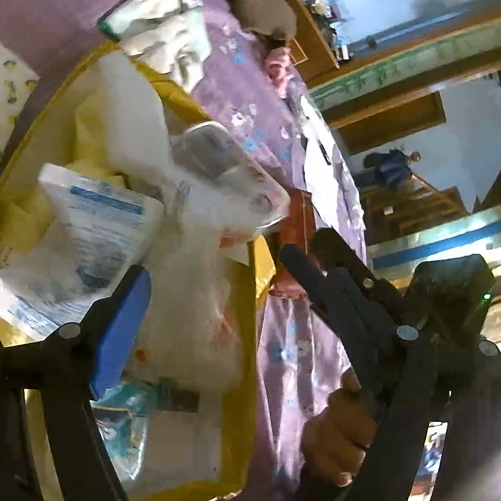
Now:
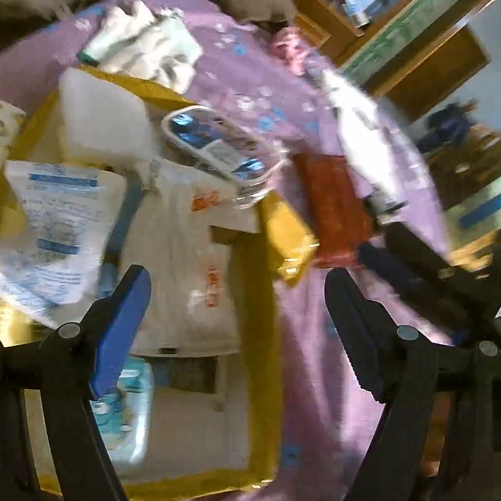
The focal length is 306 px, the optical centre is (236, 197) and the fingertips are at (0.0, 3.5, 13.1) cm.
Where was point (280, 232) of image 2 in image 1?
[259, 264]
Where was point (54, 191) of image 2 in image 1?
[103, 216]
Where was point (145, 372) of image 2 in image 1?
[147, 398]
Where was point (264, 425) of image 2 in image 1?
[237, 440]
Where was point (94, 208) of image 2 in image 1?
[139, 240]
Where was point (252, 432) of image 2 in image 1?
[223, 448]
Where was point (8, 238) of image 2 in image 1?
[25, 253]
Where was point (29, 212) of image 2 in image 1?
[76, 241]
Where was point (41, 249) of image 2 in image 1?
[83, 284]
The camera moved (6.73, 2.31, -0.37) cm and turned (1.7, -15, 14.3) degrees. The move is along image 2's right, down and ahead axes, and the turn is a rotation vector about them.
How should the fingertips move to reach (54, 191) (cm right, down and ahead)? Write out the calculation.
In image 1: (103, 216)
Lens distortion: too large to triangulate
Depth by eye: about 12.8 cm
Right of the camera: about -8.7 cm
Down from the camera: about -0.3 cm
From the fingertips = (right, down, depth) - fingertips = (-8.7, -0.3, 12.8) - (0.0, 3.5, 13.1) = (-8.7, -3.8, -0.3) cm
If I closed now, would that point be between the fingertips? no
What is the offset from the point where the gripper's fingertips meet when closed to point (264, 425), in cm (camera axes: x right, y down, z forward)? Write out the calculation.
In image 1: (237, 440)
Lens distortion: too large to triangulate
Depth by eye: about 14.9 cm
Right of the camera: about 1.7 cm
Down from the camera: about 14.0 cm
From the fingertips = (right, down, depth) - fingertips = (1.7, 14.0, 14.9) - (0.0, 3.5, 13.1) = (1.7, 10.5, 1.8) cm
If I closed now, would that point be between the fingertips? no
